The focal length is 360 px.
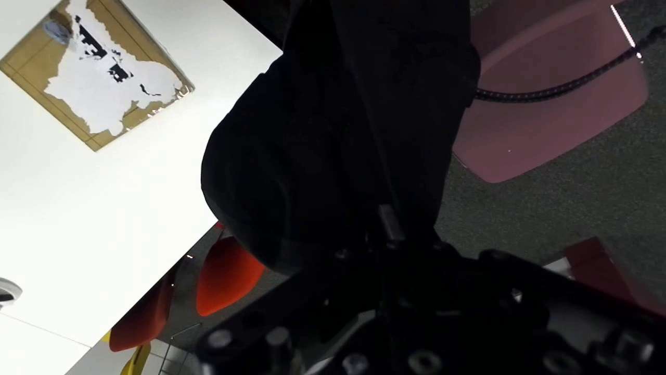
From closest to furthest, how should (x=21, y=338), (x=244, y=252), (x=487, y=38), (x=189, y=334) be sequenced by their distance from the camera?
(x=487, y=38) → (x=244, y=252) → (x=21, y=338) → (x=189, y=334)

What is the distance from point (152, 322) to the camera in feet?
4.056

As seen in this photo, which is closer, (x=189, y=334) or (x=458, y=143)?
(x=458, y=143)

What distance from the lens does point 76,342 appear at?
141.4 centimetres

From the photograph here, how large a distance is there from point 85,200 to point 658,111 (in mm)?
1878

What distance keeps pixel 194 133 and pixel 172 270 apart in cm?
72.4

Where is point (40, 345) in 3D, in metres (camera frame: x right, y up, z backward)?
(-1.184, -0.653, -1.469)

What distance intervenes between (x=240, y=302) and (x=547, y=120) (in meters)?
2.230

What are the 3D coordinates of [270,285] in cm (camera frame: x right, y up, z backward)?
(-37.4, -64.3, -232.1)

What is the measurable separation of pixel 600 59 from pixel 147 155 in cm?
99.1

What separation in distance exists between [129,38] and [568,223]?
1904 mm

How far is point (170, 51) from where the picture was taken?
0.586 m

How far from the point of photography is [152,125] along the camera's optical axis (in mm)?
685

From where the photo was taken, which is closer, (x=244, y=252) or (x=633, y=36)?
(x=244, y=252)

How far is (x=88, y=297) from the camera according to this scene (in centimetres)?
116.6

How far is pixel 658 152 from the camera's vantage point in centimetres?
141.5

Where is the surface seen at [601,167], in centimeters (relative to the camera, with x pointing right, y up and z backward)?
(114.5, 7.9, -148.9)

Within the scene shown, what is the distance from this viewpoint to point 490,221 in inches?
68.95

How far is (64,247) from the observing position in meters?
0.994

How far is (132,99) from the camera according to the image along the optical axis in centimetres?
65.3

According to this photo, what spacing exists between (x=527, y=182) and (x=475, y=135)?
82.5 centimetres

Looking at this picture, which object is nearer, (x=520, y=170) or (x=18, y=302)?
(x=520, y=170)

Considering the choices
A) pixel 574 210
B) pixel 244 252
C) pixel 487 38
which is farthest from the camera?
pixel 574 210
